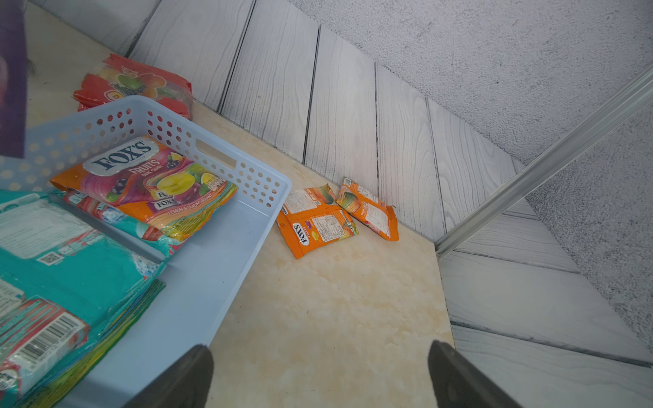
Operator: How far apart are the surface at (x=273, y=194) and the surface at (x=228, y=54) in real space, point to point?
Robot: 33.7 centimetres.
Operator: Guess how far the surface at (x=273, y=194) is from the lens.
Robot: 37.9 centimetres.
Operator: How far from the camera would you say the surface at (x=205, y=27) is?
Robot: 47.6 centimetres.
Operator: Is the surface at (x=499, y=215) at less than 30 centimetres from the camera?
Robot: No.
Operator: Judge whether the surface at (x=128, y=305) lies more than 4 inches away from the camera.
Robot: Yes.
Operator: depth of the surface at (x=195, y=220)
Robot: 28.9 centimetres.
